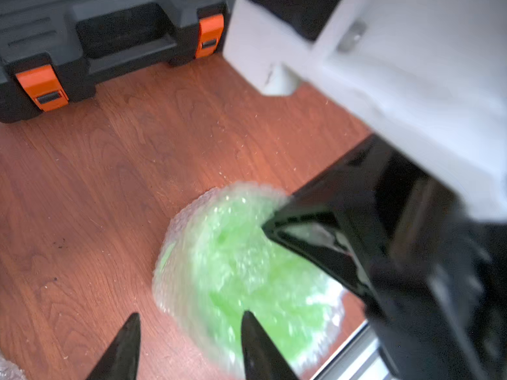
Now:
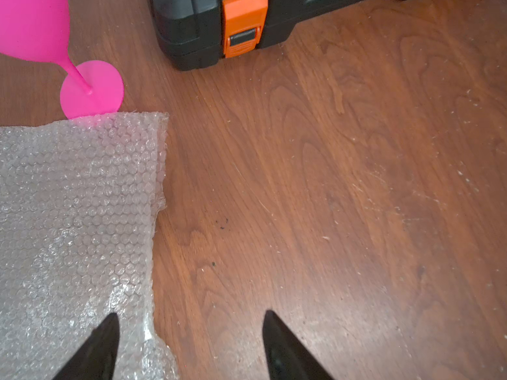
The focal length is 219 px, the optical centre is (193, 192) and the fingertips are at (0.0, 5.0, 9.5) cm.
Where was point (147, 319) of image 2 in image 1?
out of view
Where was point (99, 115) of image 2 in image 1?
out of view
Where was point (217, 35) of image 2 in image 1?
[23, 98]
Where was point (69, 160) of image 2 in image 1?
out of view
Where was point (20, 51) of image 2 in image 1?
out of view
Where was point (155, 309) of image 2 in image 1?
[0, 336]
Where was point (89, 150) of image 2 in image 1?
out of view
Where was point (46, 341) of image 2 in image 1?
out of view
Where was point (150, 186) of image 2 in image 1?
out of view
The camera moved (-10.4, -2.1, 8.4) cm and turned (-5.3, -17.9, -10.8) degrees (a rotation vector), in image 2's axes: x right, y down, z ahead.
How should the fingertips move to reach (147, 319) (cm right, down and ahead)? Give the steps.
In image 1: out of view, so can't triangulate
Depth by eye ≈ 19.5 cm
Right of the camera ≈ -4.1 cm
Down from the camera ≈ 10.5 cm
Offset = (right, down, depth) - fingertips = (-4.1, 10.5, 19.5) - (0.0, 5.0, 9.5) = (-4.1, 5.5, 10.0) cm
If I closed now, would that point be between the fingertips? no
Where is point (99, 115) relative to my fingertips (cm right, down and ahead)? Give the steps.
In image 1: out of view, so can't triangulate
Depth by eye ≈ 22.3 cm
Right of the camera ≈ -9.6 cm
Down from the camera ≈ -7.4 cm
Offset = (right, down, depth) - fingertips = (-9.6, -7.4, 22.3) - (0.0, 5.0, 9.5) = (-9.6, -12.4, 12.8) cm
If I closed now, would that point be between the fingertips? no
